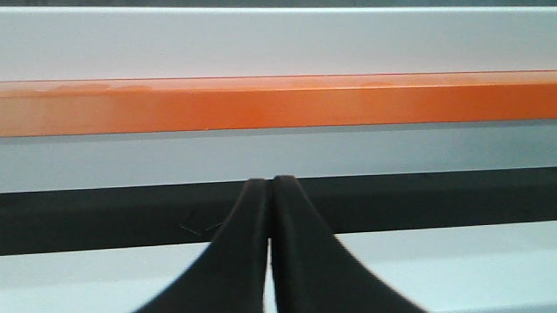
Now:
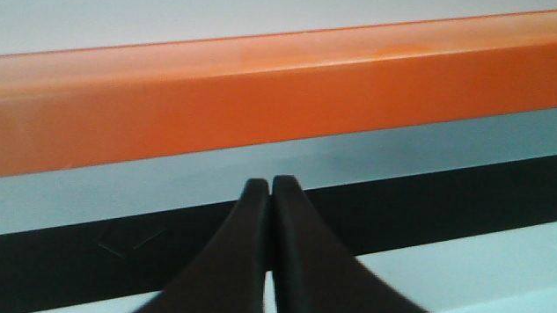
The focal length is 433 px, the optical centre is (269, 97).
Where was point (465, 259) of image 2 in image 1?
[438, 241]
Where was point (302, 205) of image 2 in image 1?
on the gripper
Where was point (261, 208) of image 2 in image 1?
on the gripper
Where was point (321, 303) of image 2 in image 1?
on the gripper
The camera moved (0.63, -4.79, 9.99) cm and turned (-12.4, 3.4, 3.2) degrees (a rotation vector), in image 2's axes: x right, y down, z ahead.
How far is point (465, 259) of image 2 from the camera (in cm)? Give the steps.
In image 1: (438, 241)
Lens distortion: small
With the camera's turn undone = (438, 241) rotated by (12.4, -3.4, -3.2) degrees = (407, 132)
Shift in y = 132 - 259 = -127 px
Pixels from centre = 132 - 97 = 35 px
Depth = (focal length × move down - pixels from centre × move ahead) / shift = (433 × (-4.79) - 35 × 9.99) / (-127) = (-2074.07 - 349.65) / (-127) = -2423.72 / (-127) = 19.1 cm
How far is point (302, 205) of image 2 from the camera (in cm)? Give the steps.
In image 1: it moves with the camera, so can't triangulate
Depth ≈ 9.8 cm
